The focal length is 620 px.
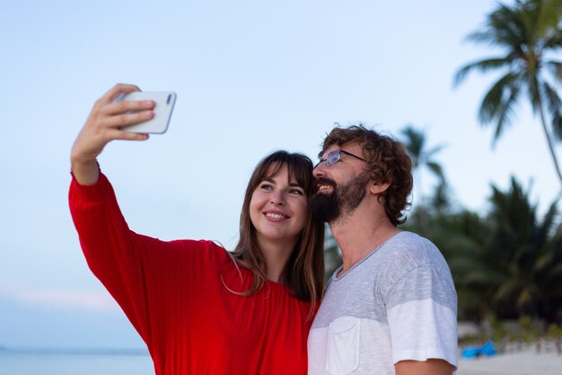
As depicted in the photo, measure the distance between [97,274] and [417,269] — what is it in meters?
1.36

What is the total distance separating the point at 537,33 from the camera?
21719 millimetres

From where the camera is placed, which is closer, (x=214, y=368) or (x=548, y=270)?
(x=214, y=368)

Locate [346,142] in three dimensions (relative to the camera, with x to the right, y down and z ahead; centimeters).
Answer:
(38, -26, 359)

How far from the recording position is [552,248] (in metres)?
24.0

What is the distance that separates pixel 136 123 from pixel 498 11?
79.8 feet

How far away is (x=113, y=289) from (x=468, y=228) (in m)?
26.0

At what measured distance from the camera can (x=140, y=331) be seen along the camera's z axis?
119 inches

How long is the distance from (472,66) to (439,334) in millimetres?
24030

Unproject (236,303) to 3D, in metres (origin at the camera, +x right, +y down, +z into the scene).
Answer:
(-0.23, 0.60, 3.21)

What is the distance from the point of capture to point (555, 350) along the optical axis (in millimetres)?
15914

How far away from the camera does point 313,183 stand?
12.1ft

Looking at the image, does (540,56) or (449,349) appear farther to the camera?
(540,56)

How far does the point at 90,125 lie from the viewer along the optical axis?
2.12 m

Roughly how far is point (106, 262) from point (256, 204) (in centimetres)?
128

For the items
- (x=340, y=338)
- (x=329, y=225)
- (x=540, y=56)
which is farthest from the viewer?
(x=540, y=56)

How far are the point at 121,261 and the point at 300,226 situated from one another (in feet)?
4.56

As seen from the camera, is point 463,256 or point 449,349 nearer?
point 449,349

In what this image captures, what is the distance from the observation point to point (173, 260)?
3.08m

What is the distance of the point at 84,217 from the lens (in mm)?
2375

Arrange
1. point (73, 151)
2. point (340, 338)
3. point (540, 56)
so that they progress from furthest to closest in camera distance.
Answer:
point (540, 56) > point (340, 338) > point (73, 151)

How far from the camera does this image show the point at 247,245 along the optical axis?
376 cm

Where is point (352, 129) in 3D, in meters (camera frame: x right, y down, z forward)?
(0.42, -0.35, 3.68)
